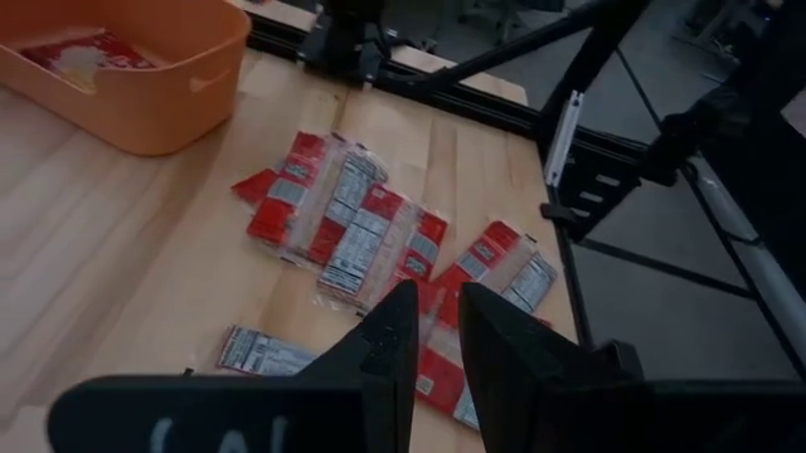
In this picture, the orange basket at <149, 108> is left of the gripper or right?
I'd say left.
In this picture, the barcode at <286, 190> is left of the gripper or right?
I'd say left.
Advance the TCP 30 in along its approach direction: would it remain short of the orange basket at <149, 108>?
no
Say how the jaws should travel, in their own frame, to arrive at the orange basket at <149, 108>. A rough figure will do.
Move 26 cm to the left, 3 cm up and 31 cm forward.
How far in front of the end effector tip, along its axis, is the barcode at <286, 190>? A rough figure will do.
33 cm or so.
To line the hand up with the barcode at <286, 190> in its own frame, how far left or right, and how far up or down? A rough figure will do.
Aligning the claw with the barcode at <286, 190> in the gripper frame takes 14 cm to the left and 5 cm down.
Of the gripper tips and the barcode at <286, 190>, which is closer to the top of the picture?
The barcode at <286, 190> is nearer the top of the picture than the gripper tips.
